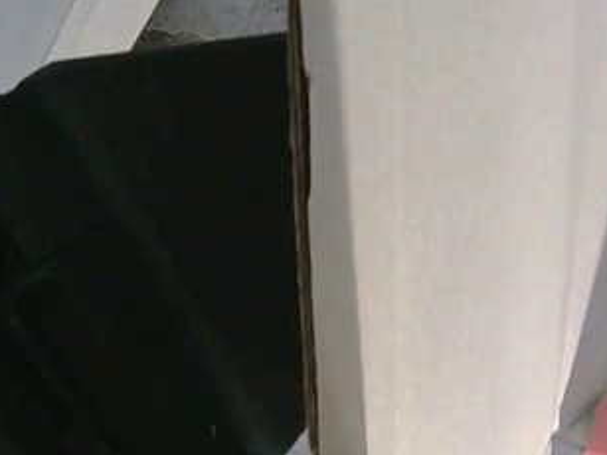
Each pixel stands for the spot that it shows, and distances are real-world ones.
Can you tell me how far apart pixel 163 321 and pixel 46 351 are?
1.5cm

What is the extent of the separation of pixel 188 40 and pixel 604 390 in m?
0.192

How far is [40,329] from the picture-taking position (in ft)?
0.318

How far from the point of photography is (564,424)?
0.264 m

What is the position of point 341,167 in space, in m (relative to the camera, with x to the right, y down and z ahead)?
(0.004, -0.006, 0.079)

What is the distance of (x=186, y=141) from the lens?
0.097m

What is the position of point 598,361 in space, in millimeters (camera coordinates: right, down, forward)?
(95, 43, 250)

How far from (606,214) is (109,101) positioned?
0.173 meters

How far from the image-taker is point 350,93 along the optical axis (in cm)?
8.0

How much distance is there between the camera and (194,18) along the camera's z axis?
0.941 ft

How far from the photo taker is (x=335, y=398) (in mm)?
85

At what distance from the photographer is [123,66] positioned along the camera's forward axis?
3.69 inches

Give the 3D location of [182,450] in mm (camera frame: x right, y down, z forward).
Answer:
(-17, 31, 105)

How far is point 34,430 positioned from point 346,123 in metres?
0.051

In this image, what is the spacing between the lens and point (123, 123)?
0.094 m

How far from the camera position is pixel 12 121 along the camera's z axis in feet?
0.308
